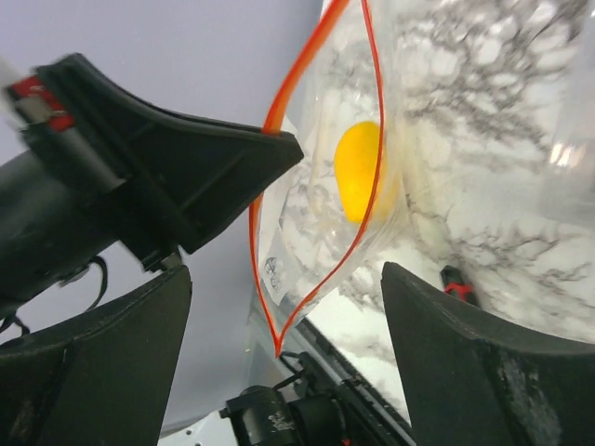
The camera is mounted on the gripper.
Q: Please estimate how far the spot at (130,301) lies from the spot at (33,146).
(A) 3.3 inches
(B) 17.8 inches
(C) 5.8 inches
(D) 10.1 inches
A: A
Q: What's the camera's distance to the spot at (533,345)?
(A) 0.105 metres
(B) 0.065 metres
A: B
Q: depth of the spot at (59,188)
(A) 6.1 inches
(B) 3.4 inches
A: A
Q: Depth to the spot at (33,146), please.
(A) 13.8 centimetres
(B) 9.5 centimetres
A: A
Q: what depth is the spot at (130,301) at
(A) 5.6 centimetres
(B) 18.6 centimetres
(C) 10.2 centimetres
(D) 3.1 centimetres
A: C
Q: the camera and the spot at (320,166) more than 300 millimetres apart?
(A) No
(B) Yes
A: B
